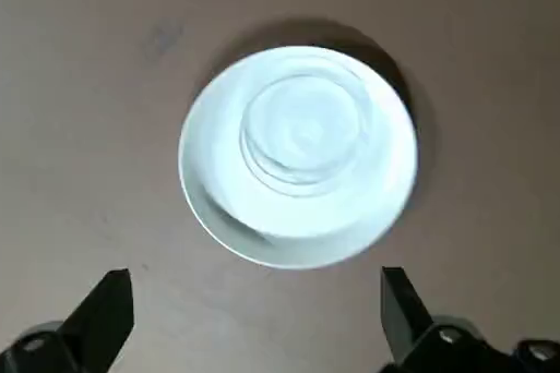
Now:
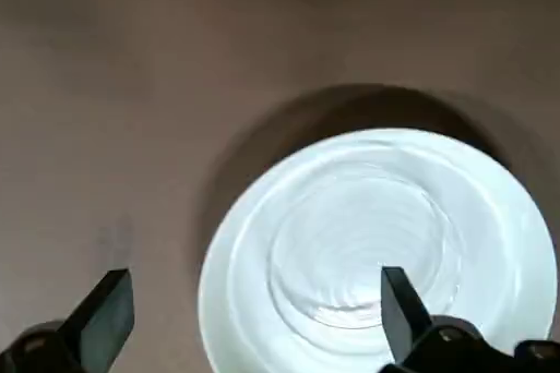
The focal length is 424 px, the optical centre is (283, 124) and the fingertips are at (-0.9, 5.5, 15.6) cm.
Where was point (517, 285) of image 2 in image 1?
[387, 187]
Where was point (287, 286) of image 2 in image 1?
[251, 131]
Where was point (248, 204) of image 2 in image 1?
[254, 61]
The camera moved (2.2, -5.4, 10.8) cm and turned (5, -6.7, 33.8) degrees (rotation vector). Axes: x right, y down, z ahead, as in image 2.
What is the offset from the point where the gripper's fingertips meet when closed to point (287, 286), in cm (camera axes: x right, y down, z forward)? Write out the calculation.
In image 1: (251, 131)
Lens distortion: small
With the camera's turn undone = (251, 131) rotated by (-5, 6.7, -33.8) degrees = (318, 169)
Disparity in y = 169 - 286 = -117 px
Pixels from centre = 169 - 124 = 45 px
Depth = (focal length · move down - pixels from centre · move ahead) / disparity = (424 · (-5.4) - 45 · 10.8) / (-117) = (-2289.6 - 486) / (-117) = -2775.6 / (-117) = 23.7 cm
Right of the camera = (x - centre x) · depth / focal length = (287 - 283) · 23.7 / 424 = 0.2 cm
Down from the camera = (y - centre y) · depth / focal length = (286 - 124) · 23.7 / 424 = 9.1 cm
Offset = (right, down, depth) - fingertips = (0.2, 9.1, 23.7) - (-0.9, 5.5, 15.6) = (1.1, 3.6, 8.1) cm
Between the fingers? no
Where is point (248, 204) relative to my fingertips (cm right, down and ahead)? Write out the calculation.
In image 1: (254, 61)
Lens distortion: small
With the camera's turn undone = (254, 61) rotated by (-5, 6.7, -33.8) degrees = (282, 109)
Disparity in y = 109 - 204 = -95 px
Pixels from centre = 109 - 124 = -15 px
Depth = (focal length · move down - pixels from centre · move ahead) / disparity = (424 · (-5.4) - (-15) · 10.8) / (-95) = (-2289.6 - (-162)) / (-95) = -2127.6 / (-95) = 22.4 cm
Right of the camera = (x - centre x) · depth / focal length = (248 - 283) · 22.4 / 424 = -1.8 cm
Down from the camera = (y - centre y) · depth / focal length = (204 - 124) · 22.4 / 424 = 4.2 cm
Offset = (right, down, depth) - fingertips = (-1.8, 4.2, 22.4) - (-0.9, 5.5, 15.6) = (-0.9, -1.3, 6.8) cm
Between the fingers? no
